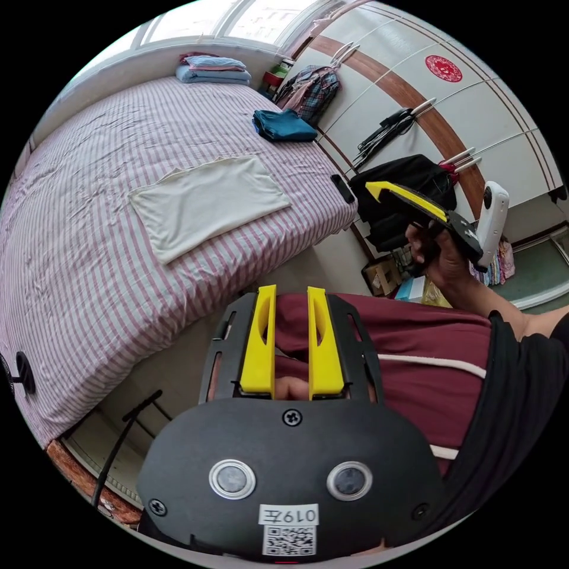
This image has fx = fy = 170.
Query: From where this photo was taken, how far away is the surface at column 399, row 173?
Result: 37.3 in
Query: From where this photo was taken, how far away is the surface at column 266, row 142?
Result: 26.4 in
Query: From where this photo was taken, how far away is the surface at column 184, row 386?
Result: 31.6 in
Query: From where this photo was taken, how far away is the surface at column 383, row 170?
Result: 40.3 in
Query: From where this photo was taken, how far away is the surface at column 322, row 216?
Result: 28.2 in
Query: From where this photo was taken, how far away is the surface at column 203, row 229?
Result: 18.3 in
